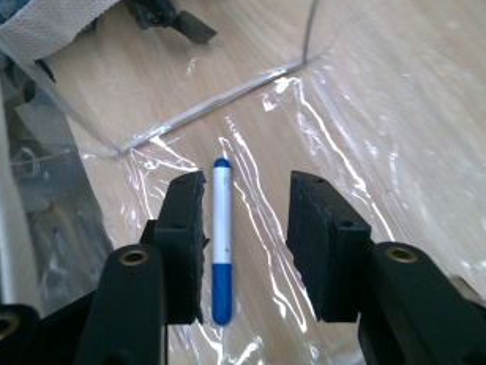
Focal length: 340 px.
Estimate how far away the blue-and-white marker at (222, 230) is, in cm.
27.7
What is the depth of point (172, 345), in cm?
27.3
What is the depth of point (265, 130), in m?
0.32
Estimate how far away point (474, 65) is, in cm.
30.7
